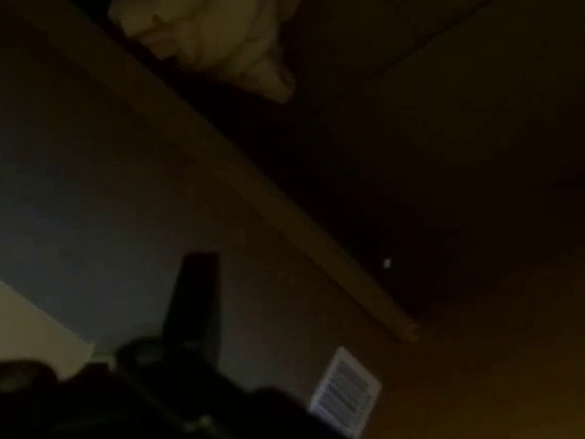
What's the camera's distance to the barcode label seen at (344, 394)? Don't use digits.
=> Sixty-one centimetres
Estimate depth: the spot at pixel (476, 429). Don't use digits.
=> Fifty-three centimetres
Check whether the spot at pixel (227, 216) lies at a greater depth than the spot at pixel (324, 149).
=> No
